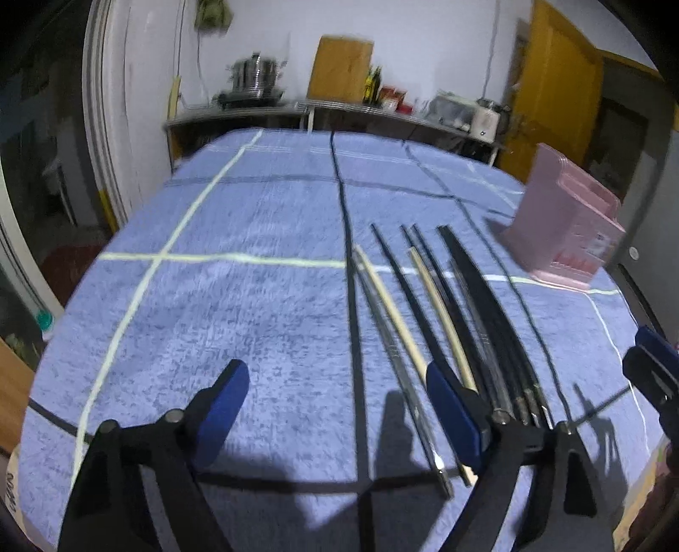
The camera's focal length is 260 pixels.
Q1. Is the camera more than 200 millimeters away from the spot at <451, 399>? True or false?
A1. false

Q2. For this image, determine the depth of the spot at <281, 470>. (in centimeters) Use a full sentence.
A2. The distance from the camera to the spot at <281, 470> is 9.9 centimeters.

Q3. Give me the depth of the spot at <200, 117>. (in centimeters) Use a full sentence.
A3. The camera is separated from the spot at <200, 117> by 90.3 centimeters.

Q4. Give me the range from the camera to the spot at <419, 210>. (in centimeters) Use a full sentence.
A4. The camera is separated from the spot at <419, 210> by 28.6 centimeters.

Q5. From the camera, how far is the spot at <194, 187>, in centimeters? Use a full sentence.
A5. The range from the camera to the spot at <194, 187> is 27.2 centimeters.

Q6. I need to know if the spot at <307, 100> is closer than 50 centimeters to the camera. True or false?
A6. false

